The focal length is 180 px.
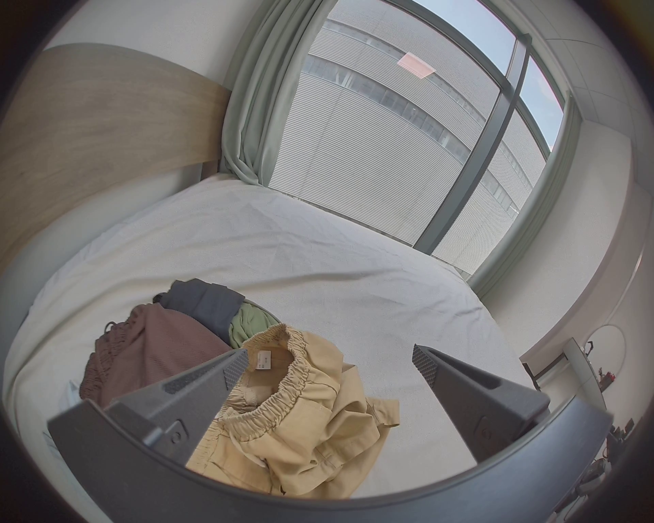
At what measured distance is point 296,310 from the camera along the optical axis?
388 millimetres

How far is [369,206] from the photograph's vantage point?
3.990 feet

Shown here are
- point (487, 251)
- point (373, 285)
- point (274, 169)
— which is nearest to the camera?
point (373, 285)

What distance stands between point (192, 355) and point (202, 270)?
0.727 ft

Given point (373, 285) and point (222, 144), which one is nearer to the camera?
point (373, 285)

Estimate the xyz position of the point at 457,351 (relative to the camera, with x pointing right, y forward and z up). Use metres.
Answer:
(0.452, 0.482, -0.311)

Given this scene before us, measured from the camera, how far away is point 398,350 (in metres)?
0.406

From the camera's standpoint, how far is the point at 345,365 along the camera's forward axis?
277mm

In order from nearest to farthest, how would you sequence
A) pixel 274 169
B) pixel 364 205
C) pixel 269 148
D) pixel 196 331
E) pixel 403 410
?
pixel 196 331, pixel 403 410, pixel 269 148, pixel 274 169, pixel 364 205

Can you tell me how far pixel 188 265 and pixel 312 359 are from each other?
1.128 feet

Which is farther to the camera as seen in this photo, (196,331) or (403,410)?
(403,410)

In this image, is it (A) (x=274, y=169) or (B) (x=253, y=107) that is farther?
(A) (x=274, y=169)

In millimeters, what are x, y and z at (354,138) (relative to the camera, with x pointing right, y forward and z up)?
(169, 947, 760)

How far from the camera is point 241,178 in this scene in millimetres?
864

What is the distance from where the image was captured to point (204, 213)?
1.708 feet

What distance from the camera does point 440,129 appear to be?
0.900 meters

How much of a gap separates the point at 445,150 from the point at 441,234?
63.3cm

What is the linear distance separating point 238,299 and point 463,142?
5.393 ft

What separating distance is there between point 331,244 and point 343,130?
2.472ft

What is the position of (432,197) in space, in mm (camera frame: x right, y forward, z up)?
(823, 1200, 495)

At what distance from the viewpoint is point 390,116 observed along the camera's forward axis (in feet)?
2.850

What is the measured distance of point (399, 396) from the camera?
30.0 cm

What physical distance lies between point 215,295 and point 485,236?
1.960 meters
